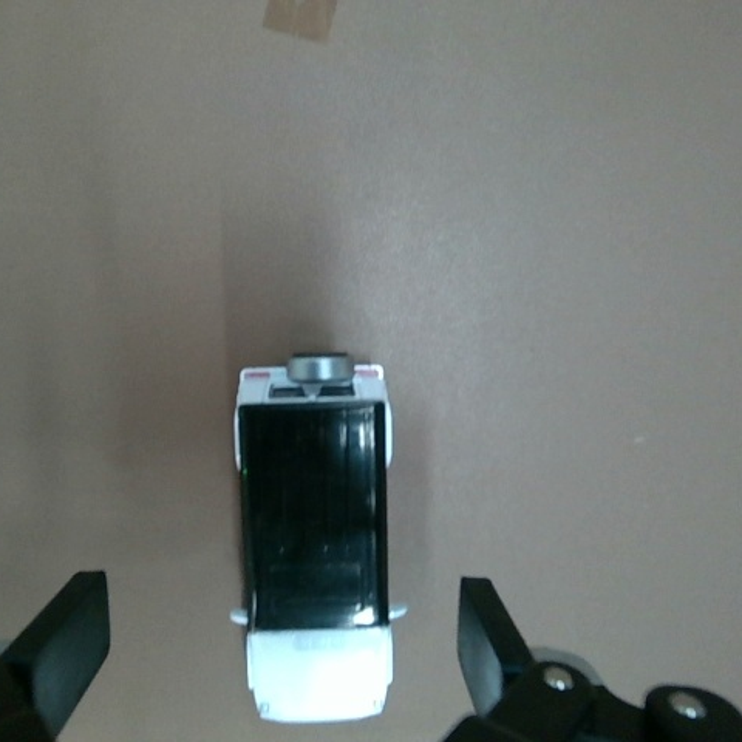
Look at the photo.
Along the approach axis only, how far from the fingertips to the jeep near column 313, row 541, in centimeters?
Around 1.7cm

